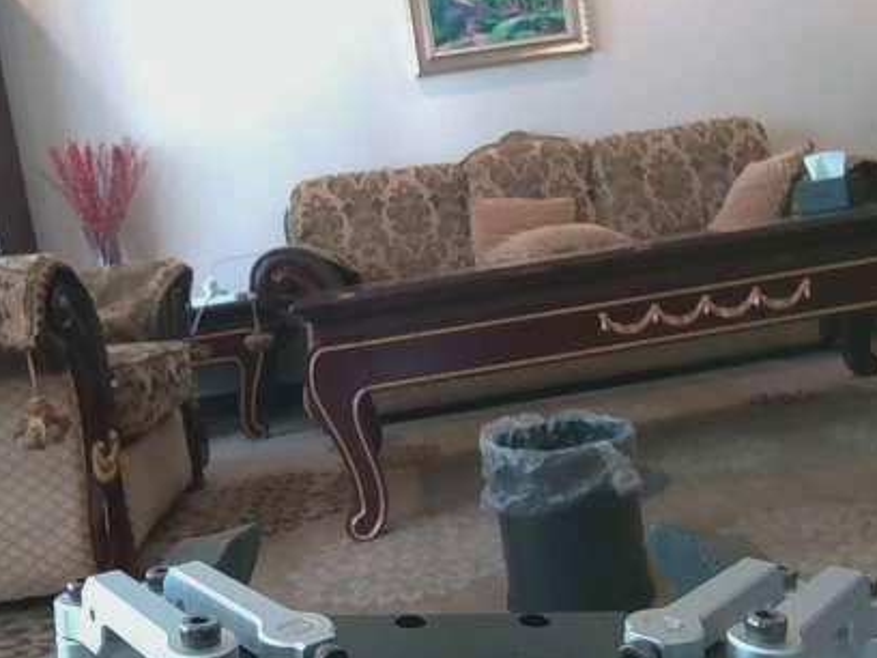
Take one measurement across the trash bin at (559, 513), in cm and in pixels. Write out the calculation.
True size ~ 20.3 cm
Edge pixels: (499, 521), (638, 505)
Size in the image = sqrt((638 - 499)**2 + (521 - 505)**2) = 140 px
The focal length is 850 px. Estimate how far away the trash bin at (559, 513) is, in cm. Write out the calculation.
Distance = focal length * true size / size in the image = 850 * 20.3 / 140 = 123.2 cm
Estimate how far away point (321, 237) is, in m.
3.510
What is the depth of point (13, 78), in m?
3.720
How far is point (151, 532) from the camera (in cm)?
208.3
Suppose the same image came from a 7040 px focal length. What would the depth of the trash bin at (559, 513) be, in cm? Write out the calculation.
Distance = focal length * true size / size in the image = 7040 * 20.3 / 140 = 1020.8 cm
